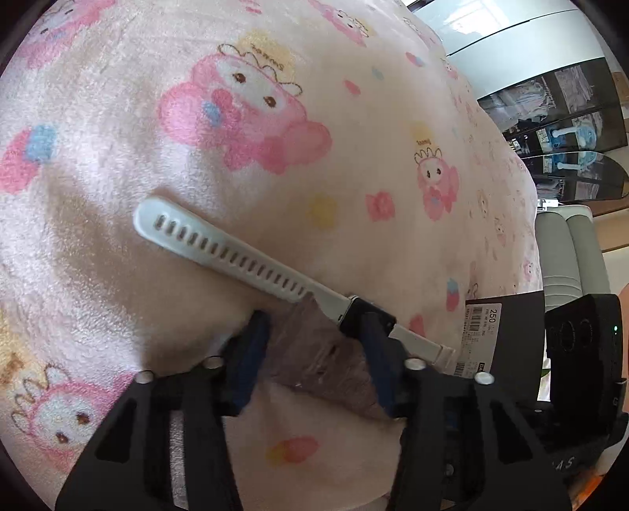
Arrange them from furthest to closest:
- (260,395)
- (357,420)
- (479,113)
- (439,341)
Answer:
(479,113)
(439,341)
(357,420)
(260,395)

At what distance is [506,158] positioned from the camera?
0.719 m

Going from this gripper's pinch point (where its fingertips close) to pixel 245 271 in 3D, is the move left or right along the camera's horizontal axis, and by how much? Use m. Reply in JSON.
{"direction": "left", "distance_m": 0.025}

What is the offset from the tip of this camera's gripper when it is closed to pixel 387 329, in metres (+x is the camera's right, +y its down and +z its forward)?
(0.046, 0.009, 0.008)

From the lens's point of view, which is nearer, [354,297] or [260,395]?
[260,395]

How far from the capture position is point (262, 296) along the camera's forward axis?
0.094 meters

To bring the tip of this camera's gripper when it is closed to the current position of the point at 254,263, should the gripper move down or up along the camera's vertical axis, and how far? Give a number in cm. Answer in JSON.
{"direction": "up", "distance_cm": 3.2}

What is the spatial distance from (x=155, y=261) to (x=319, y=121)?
0.109 m

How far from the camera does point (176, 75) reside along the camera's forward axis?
7.0cm

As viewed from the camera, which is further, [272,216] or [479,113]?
[479,113]

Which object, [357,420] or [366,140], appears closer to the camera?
[357,420]

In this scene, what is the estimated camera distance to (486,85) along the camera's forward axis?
1026 mm

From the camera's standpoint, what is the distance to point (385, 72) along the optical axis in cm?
19.0

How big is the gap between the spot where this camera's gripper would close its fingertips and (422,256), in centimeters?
10.4

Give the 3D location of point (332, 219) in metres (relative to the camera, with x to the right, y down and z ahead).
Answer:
(0.010, -0.019, 0.120)

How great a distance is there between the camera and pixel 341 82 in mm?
141

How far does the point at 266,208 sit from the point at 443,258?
0.576 ft

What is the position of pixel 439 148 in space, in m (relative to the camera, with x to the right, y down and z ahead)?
(0.141, -0.121, 0.224)

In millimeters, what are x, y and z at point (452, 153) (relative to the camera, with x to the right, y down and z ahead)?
(172, -128, 242)

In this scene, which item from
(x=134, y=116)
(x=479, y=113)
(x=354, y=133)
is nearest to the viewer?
(x=134, y=116)

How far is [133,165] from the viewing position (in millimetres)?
62

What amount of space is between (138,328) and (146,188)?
1.85 inches

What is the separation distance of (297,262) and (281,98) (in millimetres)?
85

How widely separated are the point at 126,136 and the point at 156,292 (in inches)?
2.27

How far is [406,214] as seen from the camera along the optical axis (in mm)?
169

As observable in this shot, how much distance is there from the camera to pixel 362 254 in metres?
0.133
